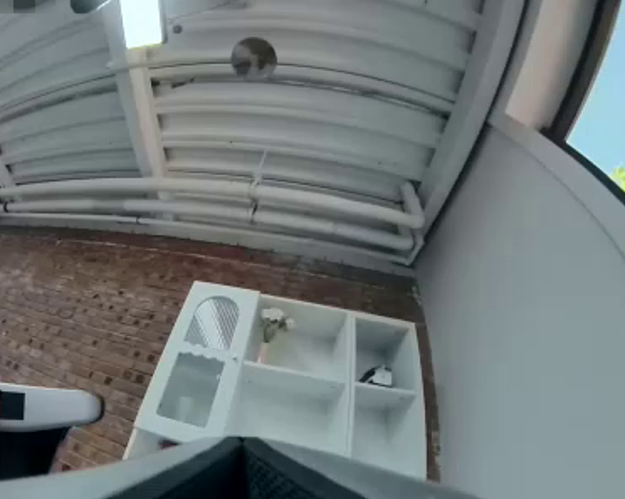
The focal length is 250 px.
point <414, 173> camera distance: 6 feet
point <338, 105> vs point <128, 286> nearer camera: Point <128, 286>
point <220, 183> camera distance: 5 feet
closer to viewer point <101, 432> vs point <78, 269>: Point <101, 432>
Euclidean distance point <306, 368> to point <78, 269>: 6 feet
point <306, 368> camera depth: 4 feet
Euclidean distance point <338, 105> to point <414, 173>: 2 feet
